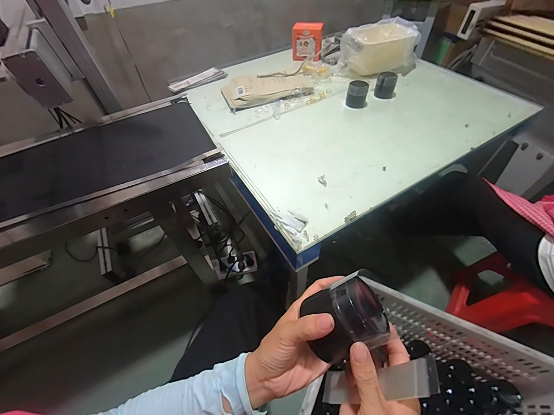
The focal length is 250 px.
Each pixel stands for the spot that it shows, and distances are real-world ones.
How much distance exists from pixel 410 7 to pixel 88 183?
168.6 cm

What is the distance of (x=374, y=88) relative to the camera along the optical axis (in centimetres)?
88.8

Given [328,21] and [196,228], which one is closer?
[196,228]

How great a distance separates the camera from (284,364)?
0.243 meters

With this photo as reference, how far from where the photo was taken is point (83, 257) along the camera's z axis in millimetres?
1142

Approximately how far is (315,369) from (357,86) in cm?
82.1

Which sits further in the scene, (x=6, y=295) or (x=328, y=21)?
(x=328, y=21)

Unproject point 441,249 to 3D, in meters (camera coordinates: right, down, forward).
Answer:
(0.695, 0.177, 1.043)

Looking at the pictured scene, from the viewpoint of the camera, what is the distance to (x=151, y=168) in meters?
0.573

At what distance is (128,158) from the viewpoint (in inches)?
23.70

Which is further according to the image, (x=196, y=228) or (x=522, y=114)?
(x=196, y=228)

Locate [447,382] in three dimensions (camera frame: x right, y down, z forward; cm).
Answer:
(51.1, 52.5, 74.0)

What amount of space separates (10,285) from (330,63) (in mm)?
1649

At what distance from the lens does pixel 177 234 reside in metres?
1.239

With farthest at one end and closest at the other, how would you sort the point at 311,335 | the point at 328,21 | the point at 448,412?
the point at 328,21
the point at 448,412
the point at 311,335

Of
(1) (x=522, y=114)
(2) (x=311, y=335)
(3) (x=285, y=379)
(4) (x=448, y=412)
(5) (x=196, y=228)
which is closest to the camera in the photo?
(2) (x=311, y=335)

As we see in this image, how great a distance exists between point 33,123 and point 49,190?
81.4 cm

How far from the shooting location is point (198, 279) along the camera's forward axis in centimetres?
109.0

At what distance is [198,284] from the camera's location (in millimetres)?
1087

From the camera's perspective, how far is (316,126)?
2.608 feet

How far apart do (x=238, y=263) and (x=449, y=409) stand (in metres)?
0.833

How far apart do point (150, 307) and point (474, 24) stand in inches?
66.22

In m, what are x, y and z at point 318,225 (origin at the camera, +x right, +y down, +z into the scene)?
(0.095, 0.041, 0.570)
